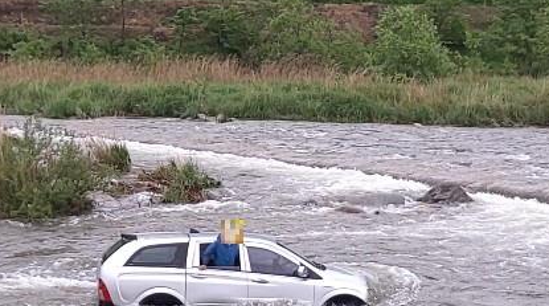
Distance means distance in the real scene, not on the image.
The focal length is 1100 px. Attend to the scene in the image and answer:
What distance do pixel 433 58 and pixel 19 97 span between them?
51.0 feet

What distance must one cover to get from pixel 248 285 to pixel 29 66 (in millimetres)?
30217

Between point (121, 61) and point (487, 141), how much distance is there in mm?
20471

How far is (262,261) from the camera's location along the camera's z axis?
45.9ft

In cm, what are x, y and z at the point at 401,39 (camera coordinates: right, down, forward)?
(482, -433, 4232)

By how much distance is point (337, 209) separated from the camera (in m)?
21.3

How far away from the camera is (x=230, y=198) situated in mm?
22634

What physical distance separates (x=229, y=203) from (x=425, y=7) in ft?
123

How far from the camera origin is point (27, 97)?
38.5 m

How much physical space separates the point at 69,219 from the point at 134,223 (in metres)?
1.32

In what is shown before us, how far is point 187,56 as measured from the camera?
47.0 m

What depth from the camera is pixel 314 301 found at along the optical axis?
549 inches

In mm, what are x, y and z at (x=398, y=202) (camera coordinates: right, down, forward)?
(2476, 979, 22125)

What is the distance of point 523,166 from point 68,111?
665 inches

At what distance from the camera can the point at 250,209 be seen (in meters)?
21.4

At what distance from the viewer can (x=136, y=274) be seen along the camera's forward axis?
536 inches

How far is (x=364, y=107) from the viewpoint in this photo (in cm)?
3701

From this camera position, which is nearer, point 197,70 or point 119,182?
point 119,182

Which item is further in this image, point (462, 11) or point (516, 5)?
point (462, 11)

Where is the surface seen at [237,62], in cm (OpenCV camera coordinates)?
(-156, -377, 4614)

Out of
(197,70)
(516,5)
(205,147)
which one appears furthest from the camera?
(516,5)

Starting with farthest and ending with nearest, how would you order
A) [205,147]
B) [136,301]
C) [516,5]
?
[516,5], [205,147], [136,301]

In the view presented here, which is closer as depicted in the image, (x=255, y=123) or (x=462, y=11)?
(x=255, y=123)
